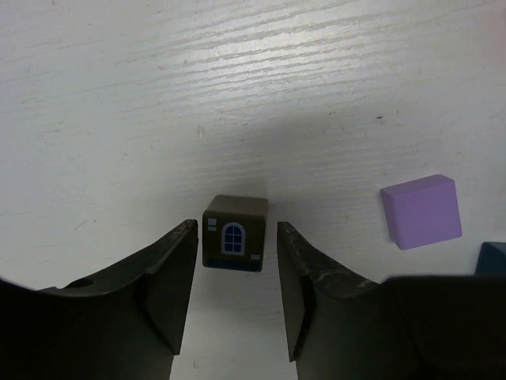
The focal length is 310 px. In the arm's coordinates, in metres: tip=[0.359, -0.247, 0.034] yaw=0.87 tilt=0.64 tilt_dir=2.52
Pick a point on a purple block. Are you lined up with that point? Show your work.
Purple block: pixel (421, 206)
Where the gripper would land if lowered straight down: (235, 228)
Error right in the image ≈ 0.088 m
Error up in the image ≈ 0.012 m
Image right, in the arm's axes = (cos(yaw), sin(yaw)) = (cos(0.87), sin(0.87)) = (0.645, 0.764)
Image up, in the arm's axes = (-sin(yaw), cos(yaw)) = (-0.764, 0.645)
Move = error right · image right + error up · image up = 0.088 · (0.645, 0.764) + 0.012 · (-0.764, 0.645) = (0.048, 0.075) m
Goal = tip + move = (0.359, -0.247) + (0.048, 0.075) = (0.407, -0.172) m
Distance to move = √(0.048² + 0.075²) = 0.089 m
Lined up (within 0.02 m)? 0.089 ≥ 0.02, so no
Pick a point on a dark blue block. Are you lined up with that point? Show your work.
Dark blue block: pixel (492, 253)
Where the gripper would land if lowered straight down: (235, 228)
Error right in the image ≈ 0.129 m
Error up in the image ≈ -0.014 m
Image right, in the arm's axes = (cos(yaw), sin(yaw)) = (cos(0.87), sin(0.87)) = (0.645, 0.764)
Image up, in the arm's axes = (-sin(yaw), cos(yaw)) = (-0.764, 0.645)
Move = error right · image right + error up · image up = 0.129 · (0.645, 0.764) + (-0.014) · (-0.764, 0.645) = (0.094, 0.090) m
Goal = tip + move = (0.359, -0.247) + (0.094, 0.090) = (0.453, -0.157) m
Distance to move = √(0.094² + 0.090²) = 0.130 m
Lined up (within 0.02 m)? 0.130 ≥ 0.02, so no
